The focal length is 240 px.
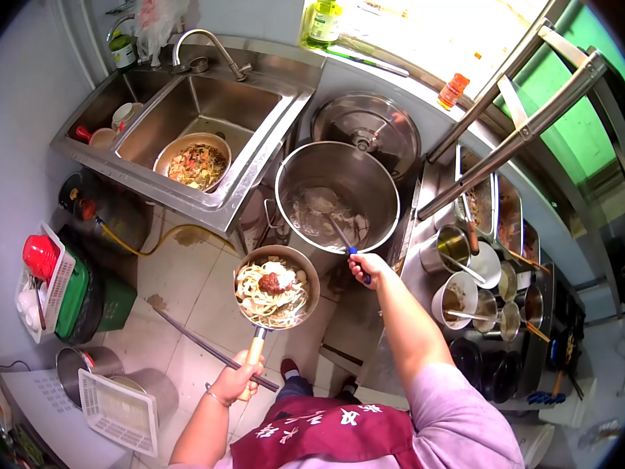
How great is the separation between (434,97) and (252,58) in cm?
64.0

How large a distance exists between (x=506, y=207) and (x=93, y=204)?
1.729m

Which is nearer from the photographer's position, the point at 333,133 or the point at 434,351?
the point at 434,351

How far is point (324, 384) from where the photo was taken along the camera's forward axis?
4.202 feet

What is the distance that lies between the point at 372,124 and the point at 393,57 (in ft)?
1.487

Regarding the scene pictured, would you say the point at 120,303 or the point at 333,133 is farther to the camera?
the point at 120,303

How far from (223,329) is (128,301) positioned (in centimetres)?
66.5

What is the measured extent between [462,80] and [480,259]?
59.6 centimetres

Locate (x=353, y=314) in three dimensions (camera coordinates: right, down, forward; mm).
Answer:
(175, 338, 973)

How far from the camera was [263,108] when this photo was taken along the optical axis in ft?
2.552

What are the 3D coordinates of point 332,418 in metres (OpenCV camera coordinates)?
(0.027, 0.227, 0.234)

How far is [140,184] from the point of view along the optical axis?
19.02 inches

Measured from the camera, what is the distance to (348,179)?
3.134ft

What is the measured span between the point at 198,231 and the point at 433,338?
1.404m

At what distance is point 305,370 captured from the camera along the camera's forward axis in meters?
1.190

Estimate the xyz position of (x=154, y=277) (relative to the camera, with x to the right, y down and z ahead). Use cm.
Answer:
(-98.6, 25.9, 125.5)

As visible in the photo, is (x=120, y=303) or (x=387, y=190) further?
(x=120, y=303)

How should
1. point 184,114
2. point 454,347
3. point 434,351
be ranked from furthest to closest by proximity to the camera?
point 184,114 → point 454,347 → point 434,351

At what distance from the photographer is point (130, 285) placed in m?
1.176

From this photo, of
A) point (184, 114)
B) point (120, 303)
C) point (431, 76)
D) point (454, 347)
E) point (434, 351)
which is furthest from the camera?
point (120, 303)

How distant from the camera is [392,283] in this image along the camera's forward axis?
0.478 meters

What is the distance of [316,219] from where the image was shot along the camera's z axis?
3.337ft

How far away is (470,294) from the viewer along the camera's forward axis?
0.556m
